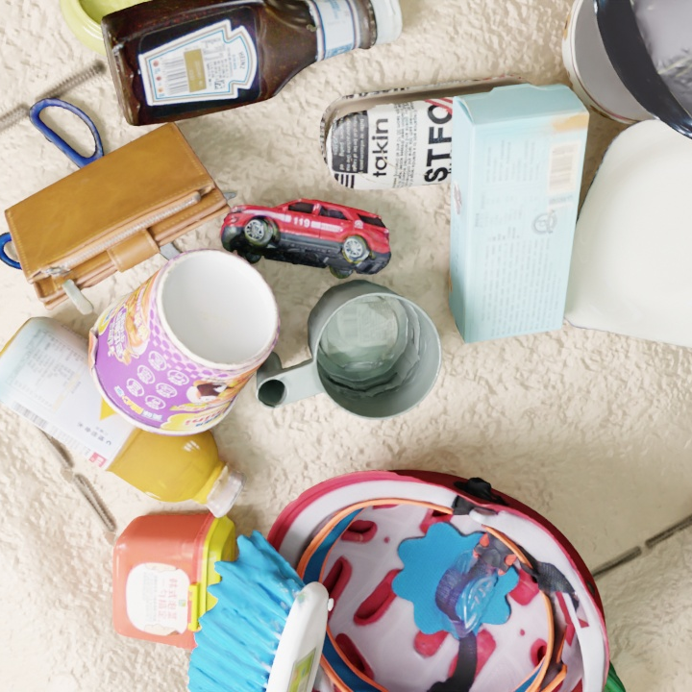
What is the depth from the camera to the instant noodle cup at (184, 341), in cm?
57.7
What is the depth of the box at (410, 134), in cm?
62.5
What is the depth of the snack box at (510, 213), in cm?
60.1
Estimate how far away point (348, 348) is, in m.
0.570
